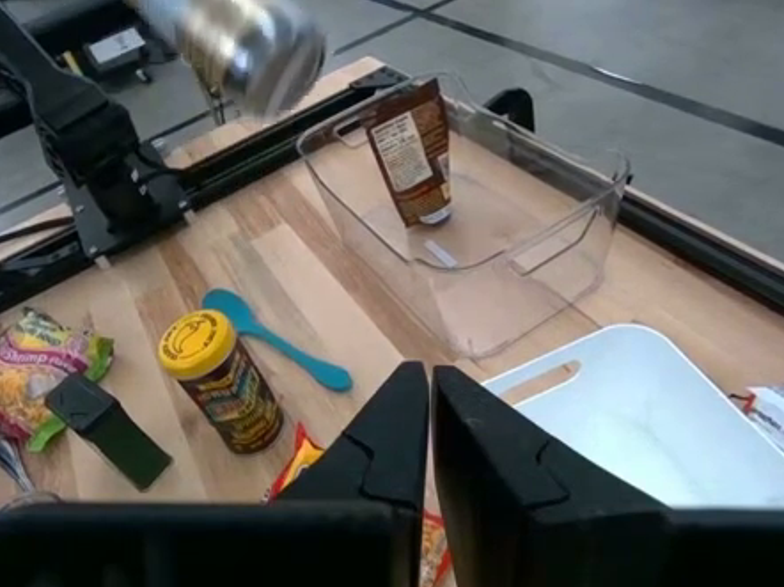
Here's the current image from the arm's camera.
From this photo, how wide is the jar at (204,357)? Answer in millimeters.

44 mm.

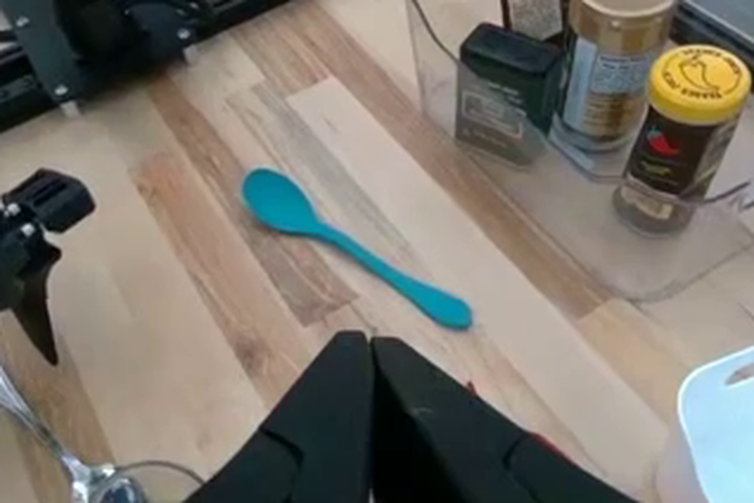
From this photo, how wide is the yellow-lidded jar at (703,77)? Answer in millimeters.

47 mm.

